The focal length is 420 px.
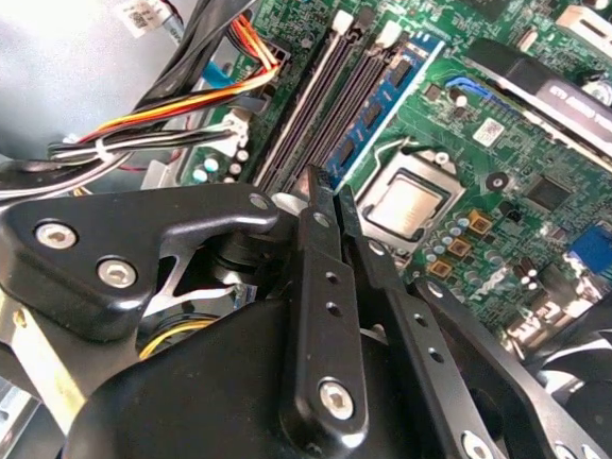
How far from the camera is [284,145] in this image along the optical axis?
0.705 ft

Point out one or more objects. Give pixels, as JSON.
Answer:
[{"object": "ram", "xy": [388, 90]}]

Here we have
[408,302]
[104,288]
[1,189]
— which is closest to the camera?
[104,288]

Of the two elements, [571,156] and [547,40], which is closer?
[547,40]

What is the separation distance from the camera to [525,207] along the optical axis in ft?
0.809

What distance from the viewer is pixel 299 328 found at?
7.8 cm

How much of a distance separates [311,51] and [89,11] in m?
0.120

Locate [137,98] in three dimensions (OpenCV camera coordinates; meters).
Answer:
(-0.095, -0.074, 0.232)

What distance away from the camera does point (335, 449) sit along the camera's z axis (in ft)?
0.205

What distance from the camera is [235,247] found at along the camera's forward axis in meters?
0.113

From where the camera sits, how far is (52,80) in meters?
0.228

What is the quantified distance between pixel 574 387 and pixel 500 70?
16.9 cm

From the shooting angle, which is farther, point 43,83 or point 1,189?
point 43,83

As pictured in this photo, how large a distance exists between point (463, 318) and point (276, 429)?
2.72 inches

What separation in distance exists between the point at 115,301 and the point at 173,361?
0.046ft

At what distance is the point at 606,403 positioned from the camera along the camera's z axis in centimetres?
19.4

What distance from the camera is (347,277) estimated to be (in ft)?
0.330

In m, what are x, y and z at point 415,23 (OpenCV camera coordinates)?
(0.051, -0.096, 0.195)
